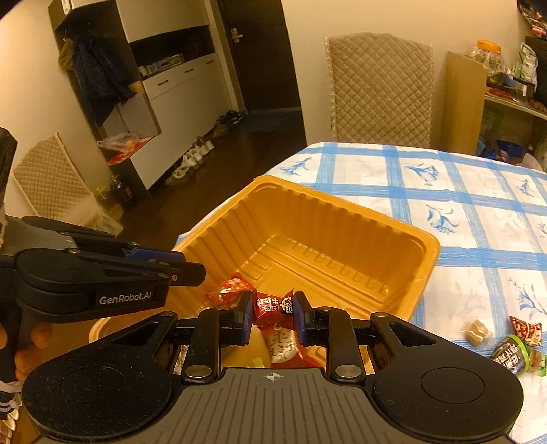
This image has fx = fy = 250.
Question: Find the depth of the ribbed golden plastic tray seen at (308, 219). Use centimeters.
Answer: Approximately 27.1 centimeters.

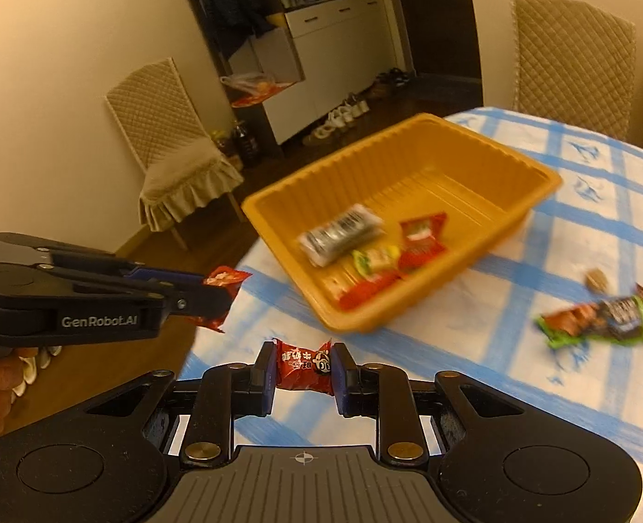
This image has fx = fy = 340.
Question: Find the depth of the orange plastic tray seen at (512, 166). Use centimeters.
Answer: Approximately 31.2 centimeters.

